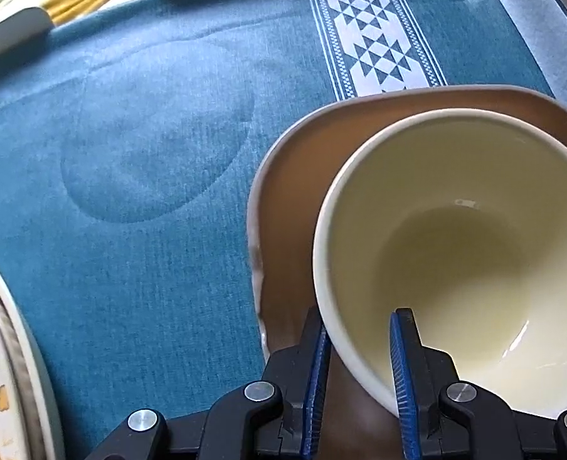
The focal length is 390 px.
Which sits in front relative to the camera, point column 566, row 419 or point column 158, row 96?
Point column 566, row 419
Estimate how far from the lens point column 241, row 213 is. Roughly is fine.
About 183 mm
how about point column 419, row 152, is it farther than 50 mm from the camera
Yes
